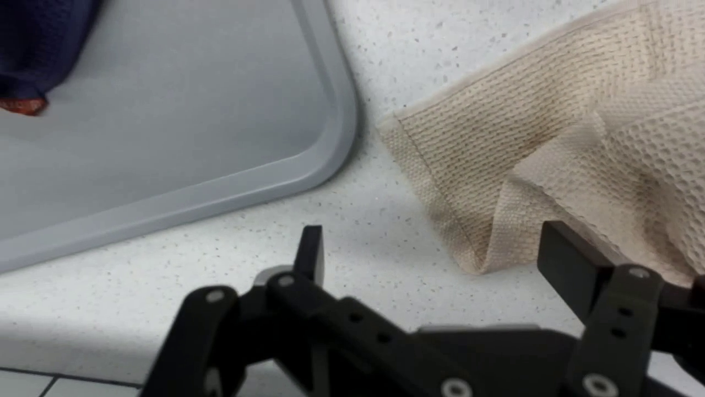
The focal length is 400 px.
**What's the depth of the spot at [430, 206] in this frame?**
Roughly 0.29 metres.

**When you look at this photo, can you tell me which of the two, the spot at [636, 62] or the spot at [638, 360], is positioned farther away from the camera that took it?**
It's the spot at [636, 62].

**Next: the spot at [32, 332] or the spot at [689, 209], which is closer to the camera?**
That would be the spot at [689, 209].

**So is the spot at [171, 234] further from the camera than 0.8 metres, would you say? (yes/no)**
No.

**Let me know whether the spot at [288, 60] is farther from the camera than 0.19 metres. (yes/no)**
Yes.

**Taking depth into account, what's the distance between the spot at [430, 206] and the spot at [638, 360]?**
Looks like 0.21 metres.

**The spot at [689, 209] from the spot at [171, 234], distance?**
0.33 metres or so.

